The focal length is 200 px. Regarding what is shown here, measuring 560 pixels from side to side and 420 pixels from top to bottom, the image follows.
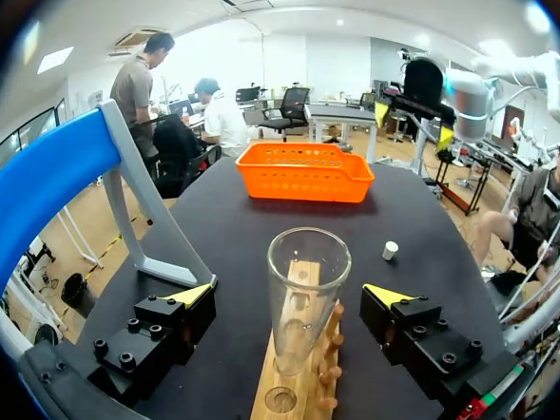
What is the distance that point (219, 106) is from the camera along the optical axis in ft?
4.792

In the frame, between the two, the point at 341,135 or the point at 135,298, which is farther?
the point at 341,135

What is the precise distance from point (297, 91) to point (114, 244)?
2834mm

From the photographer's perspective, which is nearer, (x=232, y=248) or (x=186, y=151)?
(x=232, y=248)

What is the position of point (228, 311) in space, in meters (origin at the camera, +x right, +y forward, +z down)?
(-0.069, 0.239, 0.134)

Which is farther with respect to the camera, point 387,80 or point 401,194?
point 387,80

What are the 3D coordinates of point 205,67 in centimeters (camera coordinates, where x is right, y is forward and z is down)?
(-200.5, 413.7, -379.7)

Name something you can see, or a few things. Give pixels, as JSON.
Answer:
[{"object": "clear glass test tube", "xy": [305, 291]}]

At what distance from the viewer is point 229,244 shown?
0.342m

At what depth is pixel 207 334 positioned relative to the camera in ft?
0.686

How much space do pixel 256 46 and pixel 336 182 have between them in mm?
5230

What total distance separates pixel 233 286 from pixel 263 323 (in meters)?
0.074

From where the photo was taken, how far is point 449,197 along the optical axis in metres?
1.775

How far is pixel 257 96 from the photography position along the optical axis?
2.135 metres

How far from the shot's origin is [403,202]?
0.426 m

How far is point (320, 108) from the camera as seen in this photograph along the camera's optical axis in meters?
1.857

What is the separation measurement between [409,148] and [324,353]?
4179 mm

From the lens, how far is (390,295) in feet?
0.254
